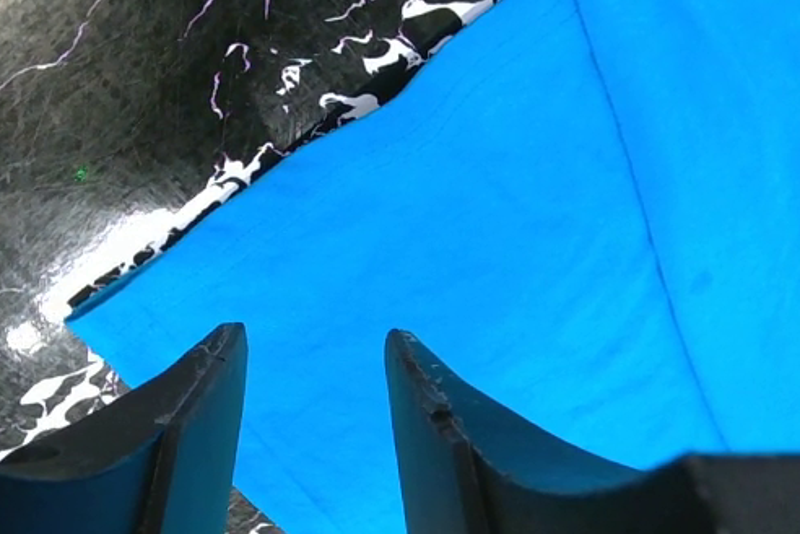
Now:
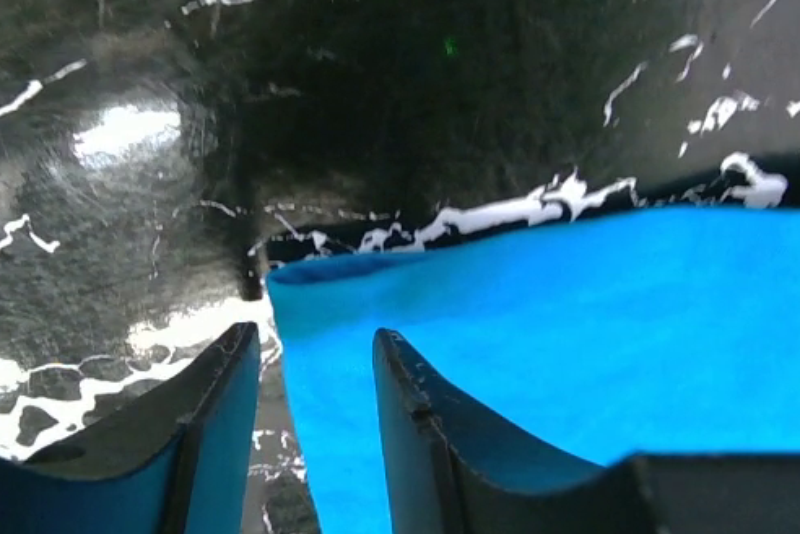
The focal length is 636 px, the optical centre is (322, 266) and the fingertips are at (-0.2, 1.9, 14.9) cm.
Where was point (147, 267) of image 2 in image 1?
out of view
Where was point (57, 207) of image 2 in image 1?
out of view
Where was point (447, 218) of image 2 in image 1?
[165, 225]
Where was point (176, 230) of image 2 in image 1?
out of view
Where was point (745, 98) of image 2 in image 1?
[300, 60]
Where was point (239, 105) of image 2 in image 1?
out of view
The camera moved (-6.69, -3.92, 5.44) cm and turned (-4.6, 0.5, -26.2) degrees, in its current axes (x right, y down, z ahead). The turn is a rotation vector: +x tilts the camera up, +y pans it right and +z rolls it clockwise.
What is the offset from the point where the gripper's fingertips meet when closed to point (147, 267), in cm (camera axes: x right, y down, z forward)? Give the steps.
In image 1: out of view, so can't triangulate
Estimated depth ≈ 15.0 cm
Right of the camera = (x - centre x) × depth / focal length = (147 - 322) × 15.0 / 636 = -4.1 cm
Down from the camera = (y - centre y) × depth / focal length = (267 - 266) × 15.0 / 636 = 0.0 cm
Offset = (right, down, depth) - fingertips = (-4.1, 0.0, 15.0) - (-0.2, 1.9, 14.9) = (-3.9, -1.9, 0.1) cm
If I closed now, would that point be between the fingertips? maybe
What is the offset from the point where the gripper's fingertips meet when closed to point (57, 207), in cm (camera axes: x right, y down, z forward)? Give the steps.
In image 1: out of view, so can't triangulate
Estimated depth ≈ 14.0 cm
Right of the camera = (x - centre x) × depth / focal length = (57 - 322) × 14.0 / 636 = -5.8 cm
Down from the camera = (y - centre y) × depth / focal length = (207 - 266) × 14.0 / 636 = -1.3 cm
Offset = (right, down, depth) - fingertips = (-5.8, -1.3, 14.0) - (-0.2, 1.9, 14.9) = (-5.6, -3.2, -0.9) cm
If I closed now, would that point be between the fingertips? no
